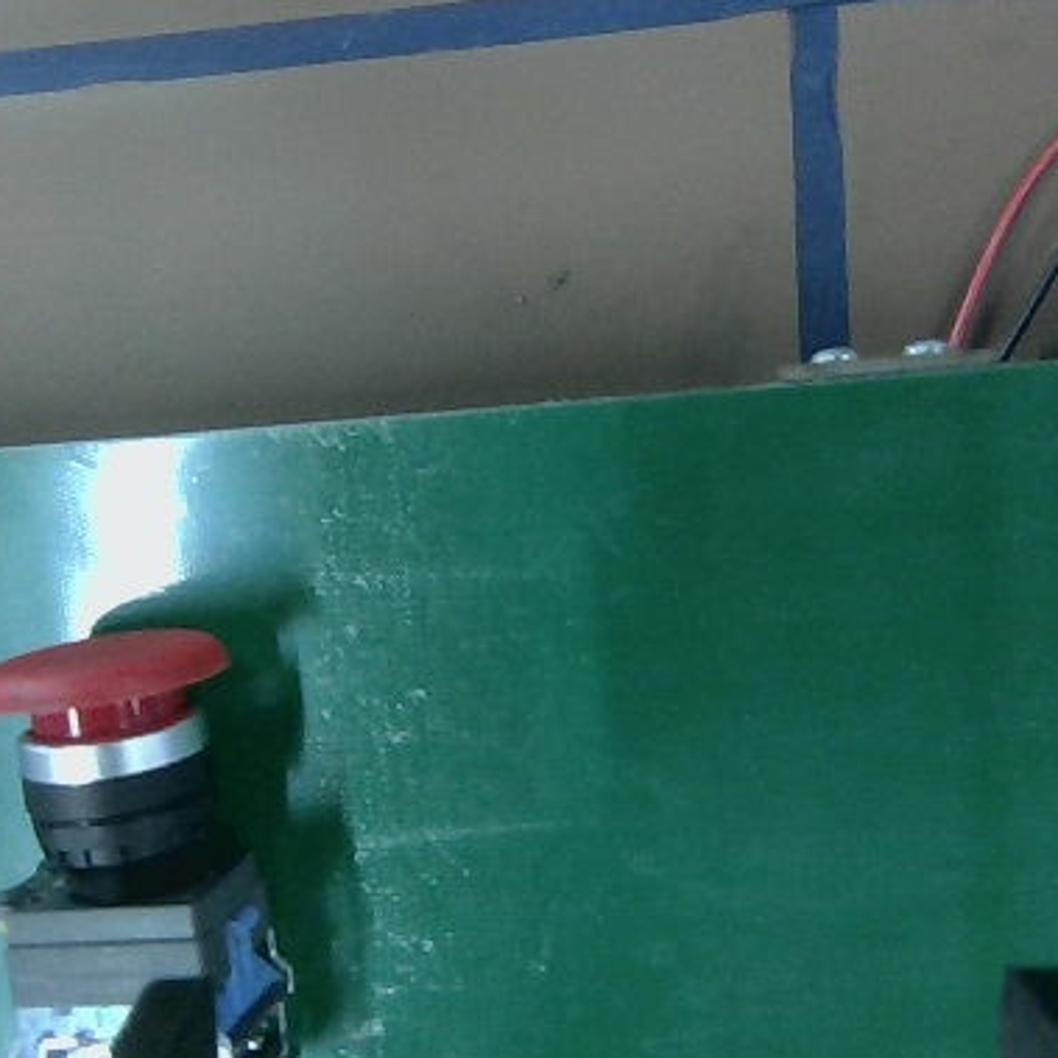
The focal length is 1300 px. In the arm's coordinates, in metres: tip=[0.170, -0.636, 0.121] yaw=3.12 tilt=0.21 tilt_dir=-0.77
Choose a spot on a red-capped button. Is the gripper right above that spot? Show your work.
Red-capped button: at (113, 688)
Where the gripper would land: (630, 891)
Gap right in the image ≈ -0.080 m
Gap up in the image ≈ 0.036 m
Image right, in the arm's axes = (cos(yaw), sin(yaw)) = (cos(3.12), sin(3.12)) = (-1.000, 0.022)
Image up, in the arm's axes = (-sin(yaw), cos(yaw)) = (-0.022, -1.000)
Move = gap right × image right + gap up × image up = -0.080 × (-1.000, 0.022) + 0.036 × (-0.022, -1.000) = (0.079, -0.038) m
Target = tip + move = (0.170, -0.636) + (0.079, -0.038) = (0.249, -0.674) m
Distance to move = √(0.079² + (-0.038)²) = 0.088 m
Lined up (within 0.02 m)? 0.088 ≥ 0.02, so no
